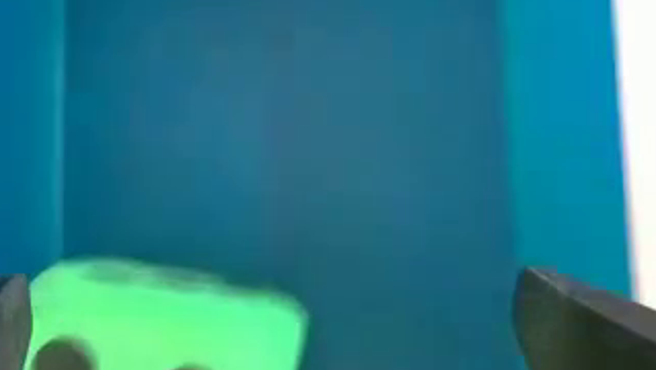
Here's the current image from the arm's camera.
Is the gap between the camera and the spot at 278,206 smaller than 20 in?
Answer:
Yes.
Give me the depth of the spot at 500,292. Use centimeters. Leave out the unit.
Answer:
24.3
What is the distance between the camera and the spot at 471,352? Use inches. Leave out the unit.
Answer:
9.5
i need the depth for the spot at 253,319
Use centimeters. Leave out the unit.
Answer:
19.7
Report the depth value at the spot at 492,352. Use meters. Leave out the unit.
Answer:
0.241
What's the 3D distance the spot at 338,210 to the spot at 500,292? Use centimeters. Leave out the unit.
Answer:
6.2
